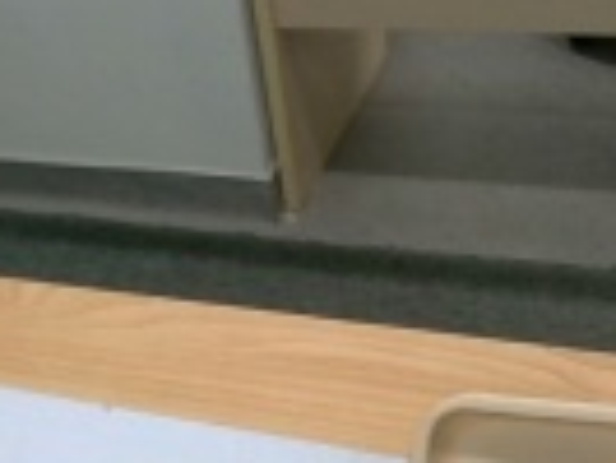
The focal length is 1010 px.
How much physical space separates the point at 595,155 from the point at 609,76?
0.282 m

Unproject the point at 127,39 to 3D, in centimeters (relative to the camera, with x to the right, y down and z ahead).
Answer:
(-27.8, -29.4, 154.5)

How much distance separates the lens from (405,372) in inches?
17.59

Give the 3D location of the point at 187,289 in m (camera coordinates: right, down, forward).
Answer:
(-0.187, 0.090, 1.552)

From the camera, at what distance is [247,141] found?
5.240ft

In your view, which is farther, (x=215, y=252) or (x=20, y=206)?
(x=20, y=206)

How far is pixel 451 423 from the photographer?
23.9 centimetres

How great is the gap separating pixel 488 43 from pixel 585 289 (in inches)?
32.28

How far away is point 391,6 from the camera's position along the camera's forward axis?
1414mm

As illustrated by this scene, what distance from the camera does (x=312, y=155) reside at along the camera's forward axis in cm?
171.7

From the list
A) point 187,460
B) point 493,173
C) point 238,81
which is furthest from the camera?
point 493,173

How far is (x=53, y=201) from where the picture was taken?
179.9 centimetres

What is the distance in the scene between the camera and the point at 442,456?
0.240 m

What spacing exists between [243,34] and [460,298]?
49.8 centimetres

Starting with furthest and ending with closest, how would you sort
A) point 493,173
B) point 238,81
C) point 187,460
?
point 493,173 → point 238,81 → point 187,460

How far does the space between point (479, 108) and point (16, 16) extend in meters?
0.844

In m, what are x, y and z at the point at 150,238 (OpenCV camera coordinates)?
(-0.264, 0.012, 1.672)

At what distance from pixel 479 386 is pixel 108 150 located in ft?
4.408

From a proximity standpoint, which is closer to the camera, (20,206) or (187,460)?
(187,460)

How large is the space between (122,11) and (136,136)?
22.5 cm

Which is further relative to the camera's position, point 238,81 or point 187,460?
point 238,81

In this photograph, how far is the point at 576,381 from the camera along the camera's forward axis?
1.405 feet

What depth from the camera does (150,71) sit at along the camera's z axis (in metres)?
1.572
